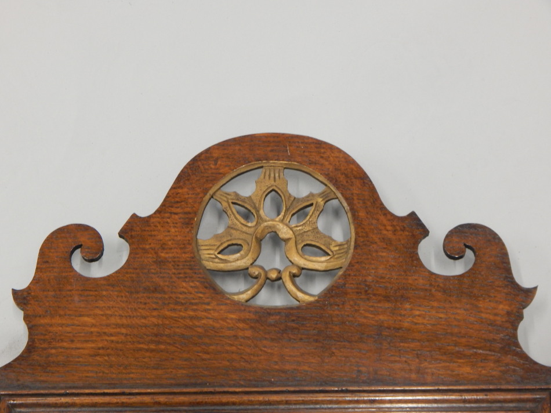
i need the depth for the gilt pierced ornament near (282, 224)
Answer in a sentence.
The distance between the lens and the gilt pierced ornament near (282, 224) is 768 millimeters.
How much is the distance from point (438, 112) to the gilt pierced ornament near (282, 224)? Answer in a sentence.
distance from point (438, 112) to the gilt pierced ornament near (282, 224) is roughly 149 millimeters
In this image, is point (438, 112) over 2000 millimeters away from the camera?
no
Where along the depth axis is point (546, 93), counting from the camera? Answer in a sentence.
Point (546, 93) lies at roughly 821 millimeters from the camera.
